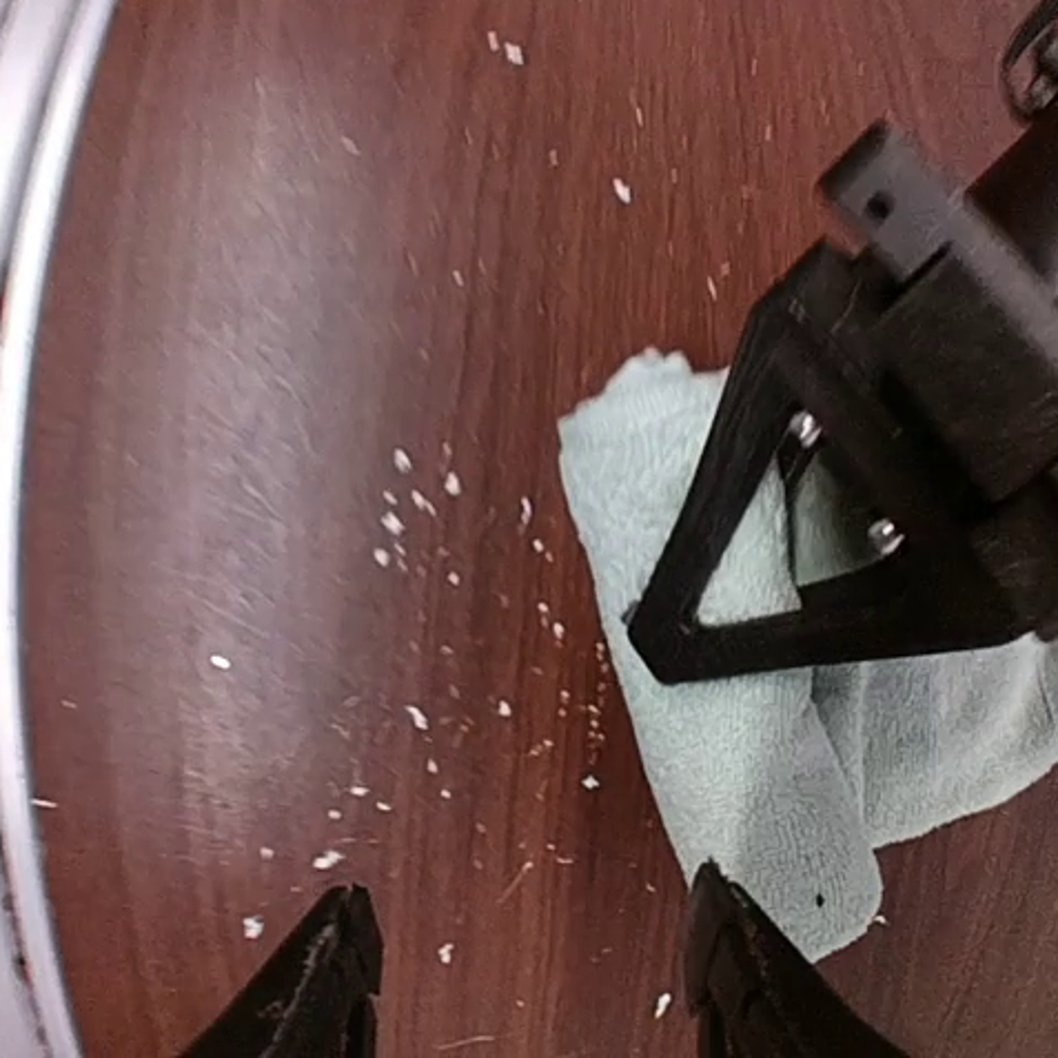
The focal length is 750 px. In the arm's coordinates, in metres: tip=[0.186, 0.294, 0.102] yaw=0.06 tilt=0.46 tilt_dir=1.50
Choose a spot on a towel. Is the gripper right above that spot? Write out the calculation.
Towel: pixel (786, 770)
Going straight down, the gripper lands at: (511, 759)
Error right in the image ≈ 0.056 m
Error up in the image ≈ 0.004 m
Image right, in the arm's axes = (cos(yaw), sin(yaw)) = (cos(0.06), sin(0.06)) = (0.998, 0.060)
Image up, in the arm's axes = (-sin(yaw), cos(yaw)) = (-0.060, 0.998)
Move = error right · image right + error up · image up = 0.056 · (0.998, 0.060) + 0.004 · (-0.060, 0.998) = (0.056, 0.007) m
Target = tip + move = (0.186, 0.294) + (0.056, 0.007) = (0.242, 0.301) m
Length of the move = √(0.056² + 0.007²) = 0.056 m
Lined up (within 0.02 m)? 0.056 ≥ 0.02, so no
